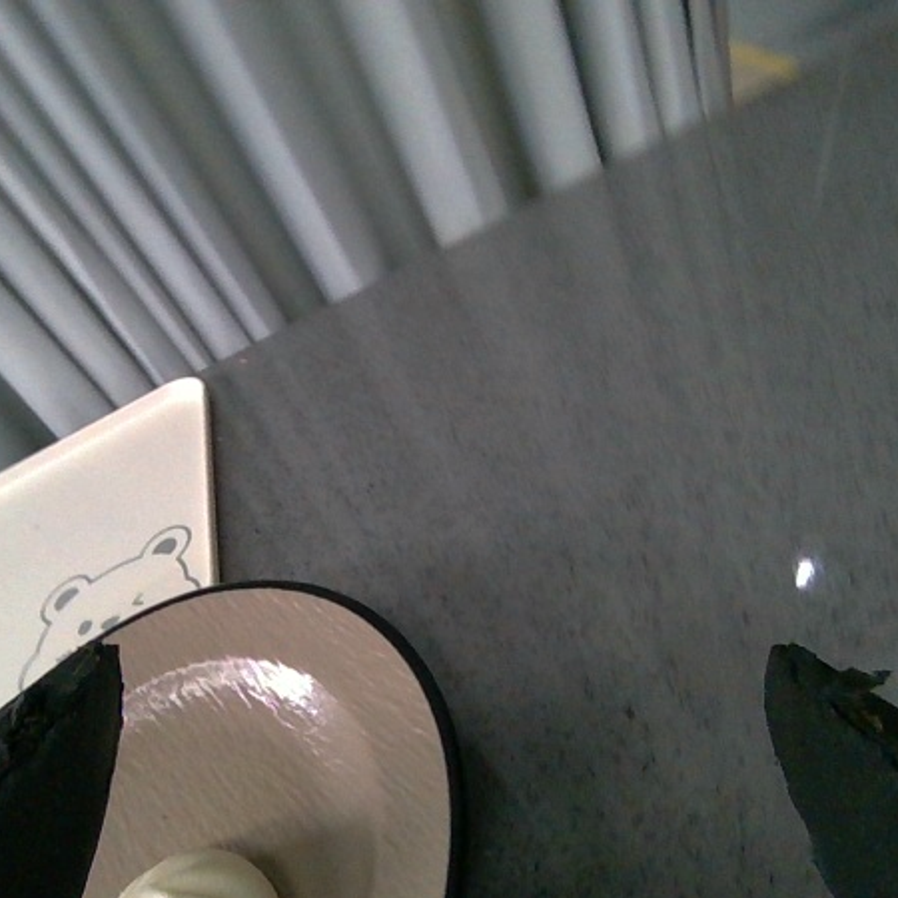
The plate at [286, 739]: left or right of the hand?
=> left
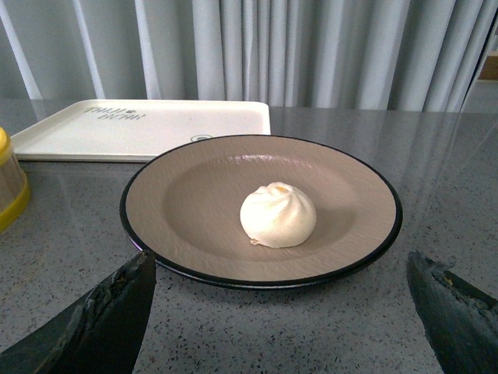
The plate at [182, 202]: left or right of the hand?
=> left
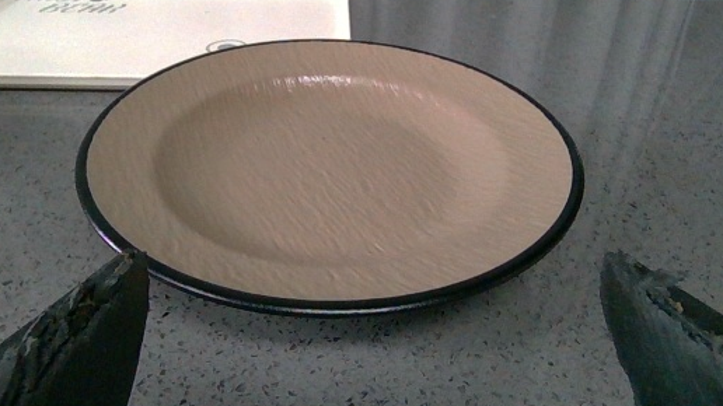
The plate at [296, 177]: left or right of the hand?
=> left
